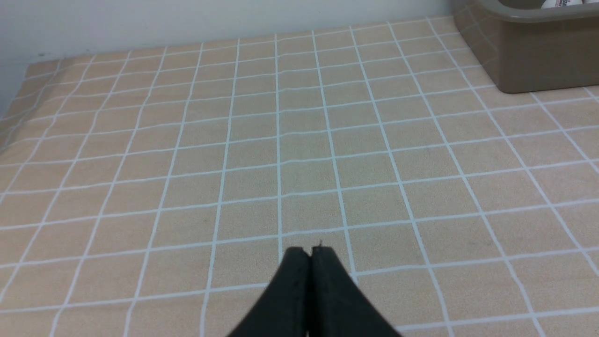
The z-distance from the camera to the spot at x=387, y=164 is 35 cm.
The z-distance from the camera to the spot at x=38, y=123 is 45 cm.
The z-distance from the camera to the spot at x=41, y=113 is 46 cm.
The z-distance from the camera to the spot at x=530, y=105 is 39 cm.
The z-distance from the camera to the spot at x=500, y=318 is 24 cm.
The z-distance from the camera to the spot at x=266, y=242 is 30 cm.
